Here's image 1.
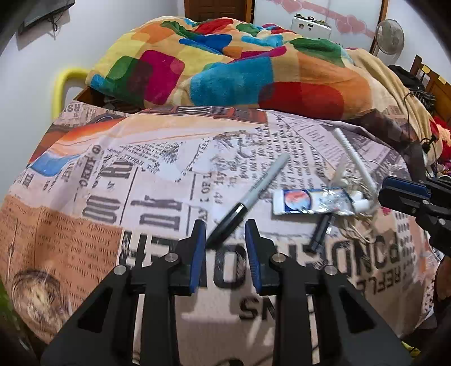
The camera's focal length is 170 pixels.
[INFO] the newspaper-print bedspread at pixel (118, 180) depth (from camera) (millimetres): 178
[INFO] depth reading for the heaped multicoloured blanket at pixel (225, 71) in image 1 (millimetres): 289
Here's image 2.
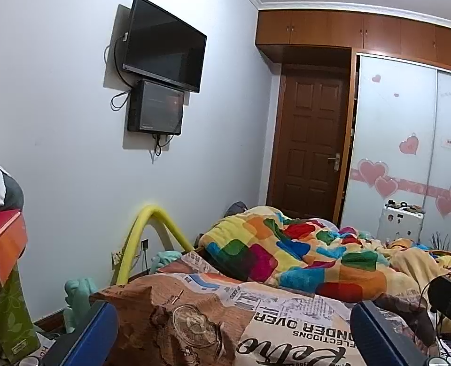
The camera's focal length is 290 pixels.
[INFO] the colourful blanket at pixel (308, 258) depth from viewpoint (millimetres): 1161
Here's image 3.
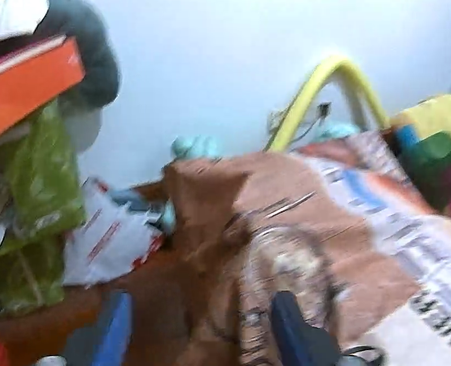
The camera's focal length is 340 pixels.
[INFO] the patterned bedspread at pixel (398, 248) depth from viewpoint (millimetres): 454
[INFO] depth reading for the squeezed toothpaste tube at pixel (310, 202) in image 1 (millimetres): 148
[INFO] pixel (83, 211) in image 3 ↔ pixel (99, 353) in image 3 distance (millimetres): 686
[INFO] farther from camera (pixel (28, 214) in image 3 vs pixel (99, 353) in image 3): pixel (28, 214) in image 3
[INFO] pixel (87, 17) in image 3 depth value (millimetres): 651
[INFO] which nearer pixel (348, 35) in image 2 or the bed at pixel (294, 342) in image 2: bed at pixel (294, 342) in image 2
